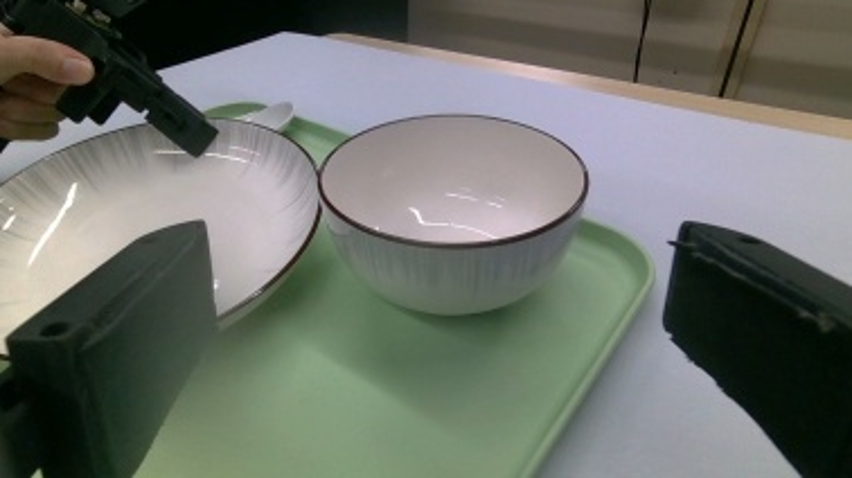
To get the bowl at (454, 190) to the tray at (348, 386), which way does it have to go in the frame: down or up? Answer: Down
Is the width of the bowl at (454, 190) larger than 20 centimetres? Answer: No
